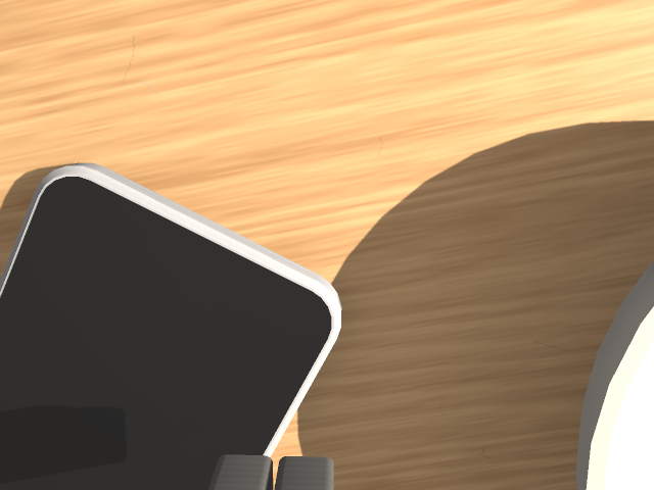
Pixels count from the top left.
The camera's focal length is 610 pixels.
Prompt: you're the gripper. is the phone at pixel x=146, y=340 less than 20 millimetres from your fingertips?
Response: No.

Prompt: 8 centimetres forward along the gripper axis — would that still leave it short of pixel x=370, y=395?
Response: No.

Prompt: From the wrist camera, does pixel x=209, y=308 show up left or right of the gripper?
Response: Left.

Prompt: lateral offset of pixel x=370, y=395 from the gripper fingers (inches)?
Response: Right 0.7 inches.

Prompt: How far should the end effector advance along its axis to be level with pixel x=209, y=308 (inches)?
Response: 1.3 inches.

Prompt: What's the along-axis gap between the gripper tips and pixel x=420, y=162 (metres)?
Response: 0.040 metres.

